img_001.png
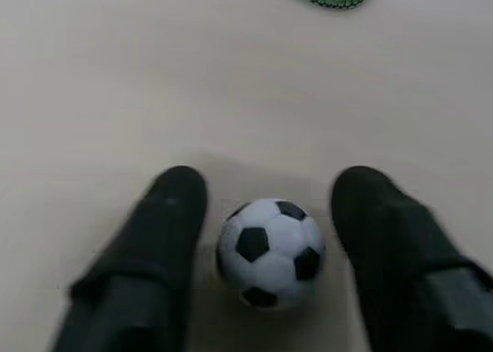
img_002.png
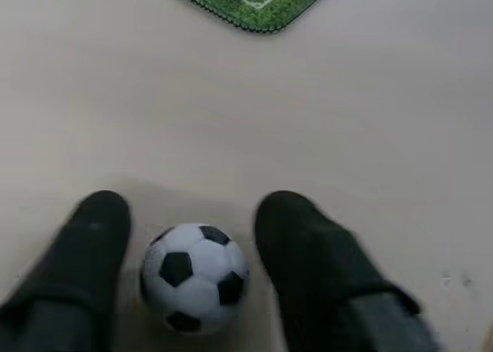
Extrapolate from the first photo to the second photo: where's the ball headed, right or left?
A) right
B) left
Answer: B
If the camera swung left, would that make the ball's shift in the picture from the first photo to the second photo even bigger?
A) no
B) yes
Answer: A
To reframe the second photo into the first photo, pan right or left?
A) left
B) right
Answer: A
